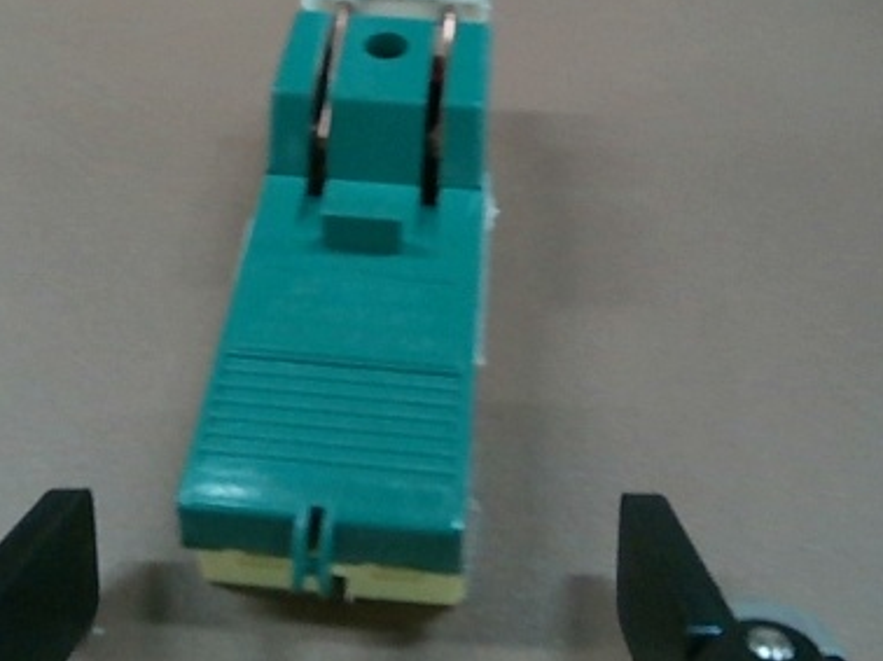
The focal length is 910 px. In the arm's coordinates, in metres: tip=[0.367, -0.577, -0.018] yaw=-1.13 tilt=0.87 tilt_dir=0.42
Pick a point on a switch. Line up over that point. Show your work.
Switch: at (360, 335)
Where the gripper would land: (356, 546)
Gap right in the image: about 0.001 m
Gap up in the image: about 0.019 m
Image right, in the arm's axes = (cos(yaw), sin(yaw)) = (cos(-1.13), sin(-1.13)) = (0.427, -0.904)
Image up, in the arm's axes = (-sin(yaw), cos(yaw)) = (0.904, 0.427)
Move = gap right * image right + gap up * image up = 0.001 * (0.427, -0.904) + 0.019 * (0.904, 0.427) = (0.018, 0.007) m
New position = tip + move = (0.367, -0.577) + (0.018, 0.007) = (0.385, -0.570) m
Length of the move = sqrt(0.018^2 + 0.007^2) = 0.019 m
Already lined up (within 0.02 m)? 0.019 < 0.02, so yes
